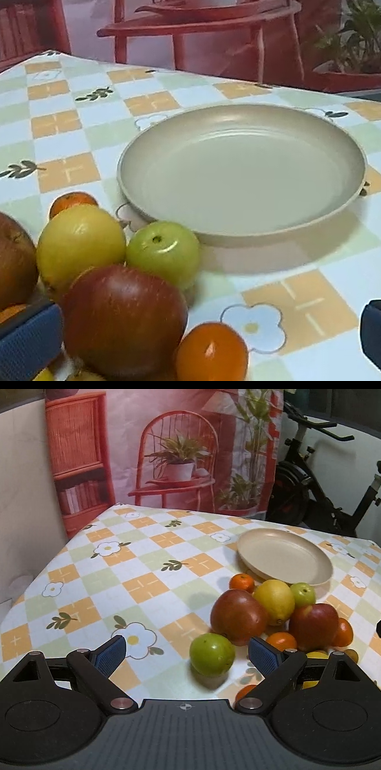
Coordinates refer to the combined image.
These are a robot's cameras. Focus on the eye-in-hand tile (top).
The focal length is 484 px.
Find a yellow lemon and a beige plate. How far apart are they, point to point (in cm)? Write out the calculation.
Yellow lemon: at (81, 247), depth: about 27.3 cm
Beige plate: at (245, 173), depth: about 40.3 cm
Offset across the image: about 11.4 cm
Depth offset = 40.3 - 27.3 = 13.0 cm
Total distance = sqrt(offset across the image^2 + depth offset^2) = sqrt(11.4^2 + 13.0^2) = 17.3 cm
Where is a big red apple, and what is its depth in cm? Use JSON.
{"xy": [123, 320], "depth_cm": 22.1}
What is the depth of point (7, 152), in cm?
47.0
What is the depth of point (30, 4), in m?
0.862
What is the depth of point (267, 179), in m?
0.396
